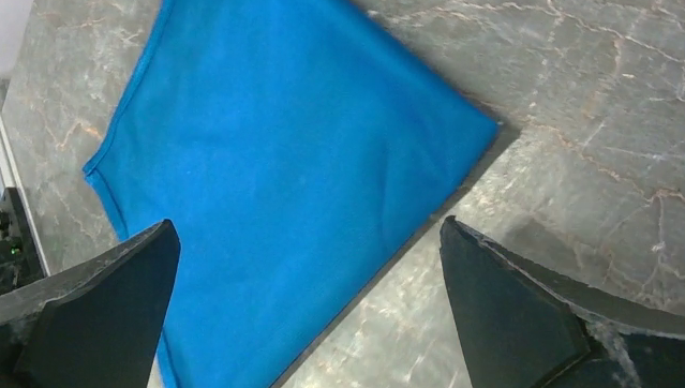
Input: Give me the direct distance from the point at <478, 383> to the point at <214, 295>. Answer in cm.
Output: 18.3
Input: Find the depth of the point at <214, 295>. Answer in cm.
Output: 26.7
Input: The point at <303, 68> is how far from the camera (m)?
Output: 0.230
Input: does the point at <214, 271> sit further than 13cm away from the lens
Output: Yep.
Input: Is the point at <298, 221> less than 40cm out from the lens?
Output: Yep.
